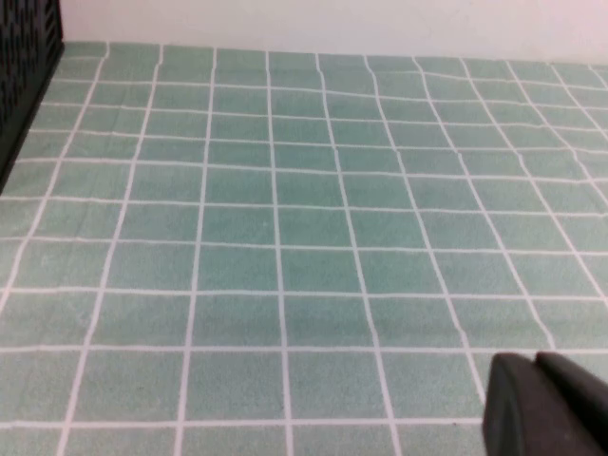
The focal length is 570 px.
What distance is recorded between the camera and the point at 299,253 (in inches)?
12.54

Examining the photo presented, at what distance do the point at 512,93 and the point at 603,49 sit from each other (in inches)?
5.28

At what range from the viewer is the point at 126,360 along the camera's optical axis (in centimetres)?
25.6

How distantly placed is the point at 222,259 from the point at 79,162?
0.394 ft

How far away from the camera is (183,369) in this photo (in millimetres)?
256

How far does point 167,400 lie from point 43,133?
0.218 metres

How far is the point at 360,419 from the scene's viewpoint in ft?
0.812

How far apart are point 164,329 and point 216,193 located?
0.347 feet

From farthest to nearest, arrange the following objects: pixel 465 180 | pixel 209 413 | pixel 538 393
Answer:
pixel 465 180 > pixel 209 413 > pixel 538 393

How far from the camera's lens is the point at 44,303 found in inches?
10.75

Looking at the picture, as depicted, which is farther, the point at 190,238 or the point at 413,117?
the point at 413,117

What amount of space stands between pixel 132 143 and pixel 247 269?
13.4 cm

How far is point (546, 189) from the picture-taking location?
0.391m

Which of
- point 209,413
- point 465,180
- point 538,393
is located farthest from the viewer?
point 465,180

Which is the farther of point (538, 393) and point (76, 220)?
point (76, 220)

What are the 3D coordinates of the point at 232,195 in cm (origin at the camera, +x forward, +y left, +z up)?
(35.0, 3.9, 2.4)

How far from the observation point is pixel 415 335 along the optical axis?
0.285m

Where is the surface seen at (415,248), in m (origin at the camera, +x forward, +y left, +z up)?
(0.332, -0.069, -0.008)

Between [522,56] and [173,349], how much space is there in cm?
44.2

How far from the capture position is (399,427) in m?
0.247

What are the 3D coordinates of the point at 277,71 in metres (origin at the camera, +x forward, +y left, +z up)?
(0.473, 0.015, 0.134)

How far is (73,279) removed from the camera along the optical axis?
28.6 centimetres

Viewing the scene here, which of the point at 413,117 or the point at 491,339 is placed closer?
the point at 491,339
